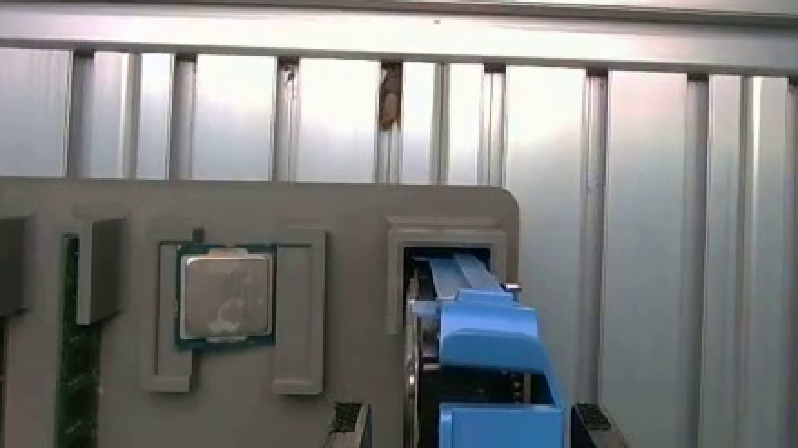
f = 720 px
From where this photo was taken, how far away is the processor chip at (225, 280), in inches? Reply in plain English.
The processor chip at (225, 280) has a depth from the camera of 10.1 inches.

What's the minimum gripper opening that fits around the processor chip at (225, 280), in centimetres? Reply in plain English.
Edge to edge, the processor chip at (225, 280) spans 3.2 centimetres.

